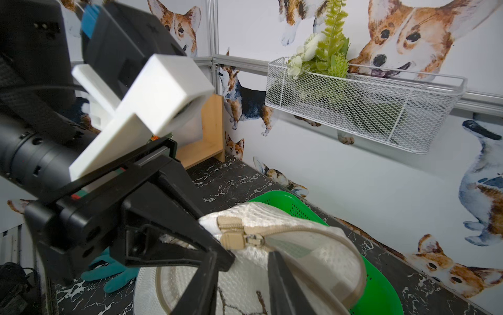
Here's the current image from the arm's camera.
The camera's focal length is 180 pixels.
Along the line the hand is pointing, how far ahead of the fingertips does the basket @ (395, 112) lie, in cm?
28.4 centimeters
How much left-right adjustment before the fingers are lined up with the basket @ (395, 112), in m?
0.292 meters right
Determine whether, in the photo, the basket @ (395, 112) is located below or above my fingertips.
above
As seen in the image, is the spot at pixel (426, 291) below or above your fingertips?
below
